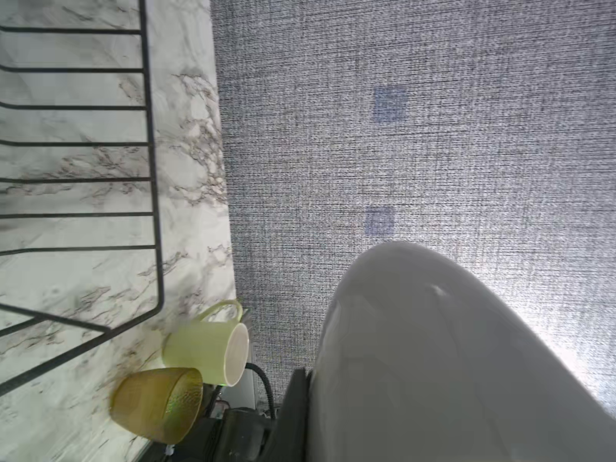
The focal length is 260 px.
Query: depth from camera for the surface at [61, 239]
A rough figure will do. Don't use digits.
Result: ten inches
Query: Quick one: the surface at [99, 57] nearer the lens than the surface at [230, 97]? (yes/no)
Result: yes
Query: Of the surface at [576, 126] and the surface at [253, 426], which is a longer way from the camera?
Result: the surface at [576, 126]
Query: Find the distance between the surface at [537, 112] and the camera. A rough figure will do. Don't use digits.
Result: twenty inches
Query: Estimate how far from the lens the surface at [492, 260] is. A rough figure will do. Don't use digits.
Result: twenty-two inches
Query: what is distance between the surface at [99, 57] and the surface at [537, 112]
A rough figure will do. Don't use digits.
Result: twenty-eight inches
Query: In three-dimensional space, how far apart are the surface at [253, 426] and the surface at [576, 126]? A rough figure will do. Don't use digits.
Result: thirty inches
